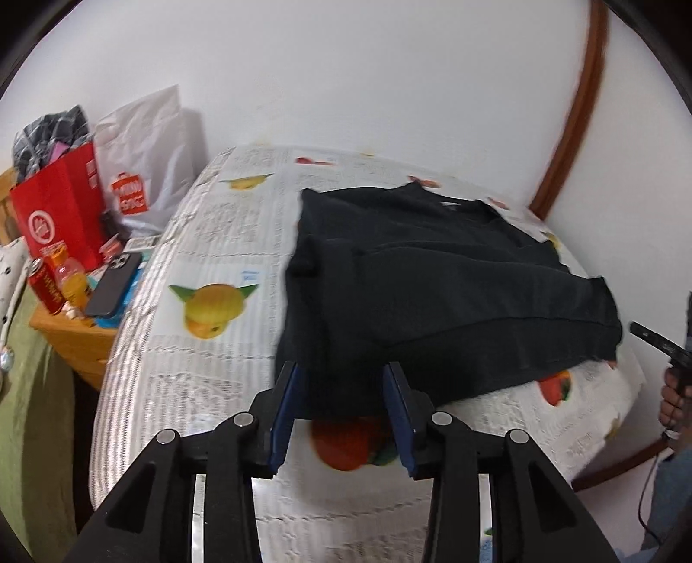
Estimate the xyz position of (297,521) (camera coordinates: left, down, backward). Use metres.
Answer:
(0.027, 0.132, -0.118)

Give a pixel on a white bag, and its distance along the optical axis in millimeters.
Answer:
[151,173], 383 millimeters

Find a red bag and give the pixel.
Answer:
(60,221)

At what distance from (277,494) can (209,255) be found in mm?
231

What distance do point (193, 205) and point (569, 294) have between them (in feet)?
1.731

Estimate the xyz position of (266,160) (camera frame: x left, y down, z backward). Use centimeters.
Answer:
(14.4, -26.9, -44.0)

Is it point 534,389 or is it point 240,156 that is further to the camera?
point 240,156

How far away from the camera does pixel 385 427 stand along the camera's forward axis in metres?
0.170

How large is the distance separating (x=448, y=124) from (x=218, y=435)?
2.383ft

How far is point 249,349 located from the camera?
192 millimetres

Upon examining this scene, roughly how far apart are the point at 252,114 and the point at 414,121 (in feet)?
1.225

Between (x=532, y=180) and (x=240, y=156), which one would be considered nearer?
(x=240, y=156)

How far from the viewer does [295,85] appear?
1.371 ft

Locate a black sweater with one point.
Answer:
[437,281]

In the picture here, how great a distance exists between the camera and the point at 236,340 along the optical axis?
0.195 m

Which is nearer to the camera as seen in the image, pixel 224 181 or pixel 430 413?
pixel 430 413

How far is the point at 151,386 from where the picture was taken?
5.95 inches

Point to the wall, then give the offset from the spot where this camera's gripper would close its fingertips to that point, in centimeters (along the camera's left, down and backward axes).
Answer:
[346,78], offset (-0.9, -51.1, -29.0)

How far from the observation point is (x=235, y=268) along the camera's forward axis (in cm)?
24.6

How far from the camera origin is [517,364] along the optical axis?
209 millimetres

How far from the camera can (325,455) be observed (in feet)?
0.492

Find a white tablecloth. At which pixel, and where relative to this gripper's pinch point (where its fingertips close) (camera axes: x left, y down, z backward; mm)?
[207,225], offset (163, -127, -154)
